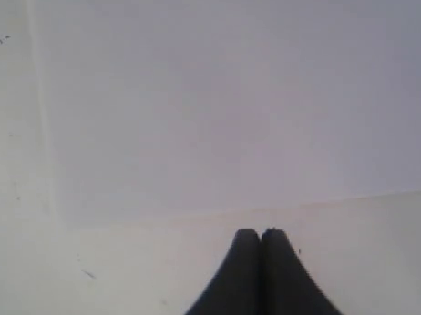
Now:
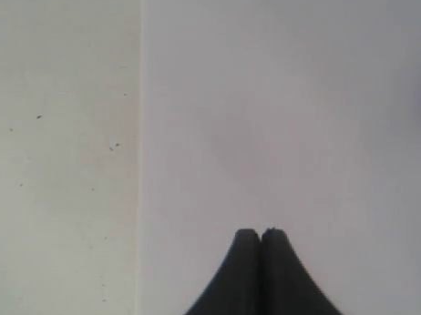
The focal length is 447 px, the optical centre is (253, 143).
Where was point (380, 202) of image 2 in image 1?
[291, 88]
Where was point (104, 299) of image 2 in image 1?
[18, 198]
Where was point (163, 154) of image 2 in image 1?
[60, 45]
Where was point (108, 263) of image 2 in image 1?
[17, 162]
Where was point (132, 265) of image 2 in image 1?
[43, 162]
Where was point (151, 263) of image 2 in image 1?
[63, 159]
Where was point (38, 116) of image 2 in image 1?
out of view
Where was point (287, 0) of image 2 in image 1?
out of view
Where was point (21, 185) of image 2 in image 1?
out of view
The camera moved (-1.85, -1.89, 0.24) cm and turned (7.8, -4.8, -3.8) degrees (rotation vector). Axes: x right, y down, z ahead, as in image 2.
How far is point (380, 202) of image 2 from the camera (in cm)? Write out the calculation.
Match in image 1: (291, 88)
Lens distortion: small
Corrected for the turn = (291, 88) rotated by (-7.8, 4.8, 3.8) degrees = (330, 153)
Shift in x = 330 - 380 = -50 px
Pixels from centre = 330 - 253 = 77 px
Depth = (focal length * move right - pixels from centre * move ahead) / shift = (447 * (-1.85) - 77 * 0.24) / (-50) = (-826.95 - 18.48) / (-50) = -845.43 / (-50) = 16.9 cm
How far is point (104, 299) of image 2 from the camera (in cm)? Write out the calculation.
Match in image 1: (18, 198)
Lens distortion: small
Corrected for the turn = (18, 198) rotated by (-7.8, 4.8, 3.8) degrees = (54, 243)
Shift in y = 243 - 299 = -56 px
Pixels from centre = 243 - 143 = 100 px
Depth = (focal length * move down - pixels from centre * move ahead) / shift = (447 * (-1.89) - 100 * 0.24) / (-56) = (-844.83 - 24) / (-56) = -868.83 / (-56) = 15.5 cm
